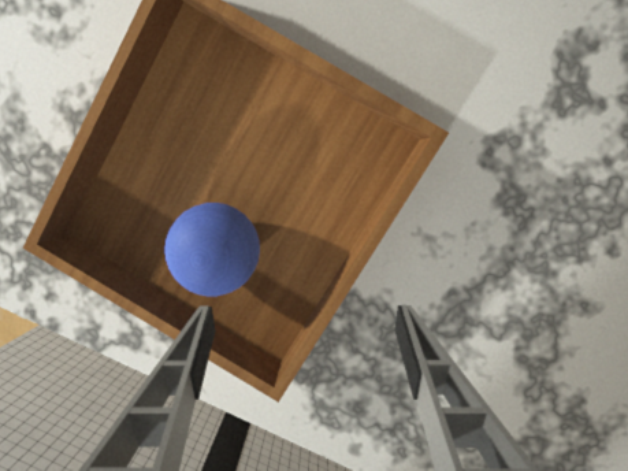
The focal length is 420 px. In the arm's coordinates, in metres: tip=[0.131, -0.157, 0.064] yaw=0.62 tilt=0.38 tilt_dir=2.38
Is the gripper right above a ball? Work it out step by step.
Ball: pixel (212, 249)
Spot straight below the gripper: (317, 246)
Gap right in the picture ≈ -0.055 m
Gap up in the picture ≈ 0.010 m
Picture right, in the arm's axes = (cos(yaw), sin(yaw)) = (cos(0.62), sin(0.62)) = (0.814, 0.581)
Picture up, in the arm's axes = (-sin(yaw), cos(yaw)) = (-0.581, 0.814)
Move = gap right × picture right + gap up × picture up = -0.055 × (0.814, 0.581) + 0.010 × (-0.581, 0.814) = (-0.051, -0.024) m
New position = tip + move = (0.131, -0.157) + (-0.051, -0.024) = (0.080, -0.181) m
Length of the move = √((-0.051)² + (-0.024)²) = 0.056 m
Lined up (within 0.02 m)? 0.056 ≥ 0.02, so no
